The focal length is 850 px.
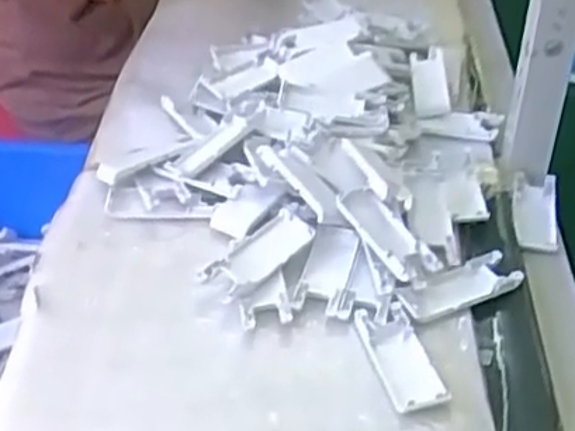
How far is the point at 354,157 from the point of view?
2.662ft

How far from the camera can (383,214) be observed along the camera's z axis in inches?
29.58

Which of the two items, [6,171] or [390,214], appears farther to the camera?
[6,171]

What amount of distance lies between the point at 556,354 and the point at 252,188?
31.6cm

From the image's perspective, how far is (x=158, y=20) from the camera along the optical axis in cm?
114.6

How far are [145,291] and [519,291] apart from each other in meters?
0.314

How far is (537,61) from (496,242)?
18.1 cm

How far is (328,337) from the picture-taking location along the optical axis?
671mm

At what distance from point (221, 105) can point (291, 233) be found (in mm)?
234

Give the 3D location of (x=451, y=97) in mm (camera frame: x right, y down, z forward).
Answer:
(192, -138, 997)

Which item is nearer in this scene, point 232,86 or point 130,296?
point 130,296

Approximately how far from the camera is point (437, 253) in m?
0.744

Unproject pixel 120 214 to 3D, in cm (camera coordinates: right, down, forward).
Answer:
(-15.2, -0.1, 78.0)

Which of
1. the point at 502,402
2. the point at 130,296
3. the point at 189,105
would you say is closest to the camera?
the point at 502,402

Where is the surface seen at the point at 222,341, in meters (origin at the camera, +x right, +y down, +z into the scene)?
(-0.051, 0.100, 0.670)

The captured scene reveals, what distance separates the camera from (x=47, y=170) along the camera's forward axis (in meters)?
0.994

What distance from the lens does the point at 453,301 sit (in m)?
0.705

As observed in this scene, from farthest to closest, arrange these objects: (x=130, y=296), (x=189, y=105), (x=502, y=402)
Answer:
1. (x=189, y=105)
2. (x=130, y=296)
3. (x=502, y=402)

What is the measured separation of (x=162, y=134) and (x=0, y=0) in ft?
1.330

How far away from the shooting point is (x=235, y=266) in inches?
27.84

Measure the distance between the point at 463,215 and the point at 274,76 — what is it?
0.946ft

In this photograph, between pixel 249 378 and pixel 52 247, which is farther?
pixel 52 247

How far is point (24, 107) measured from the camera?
1.222 metres
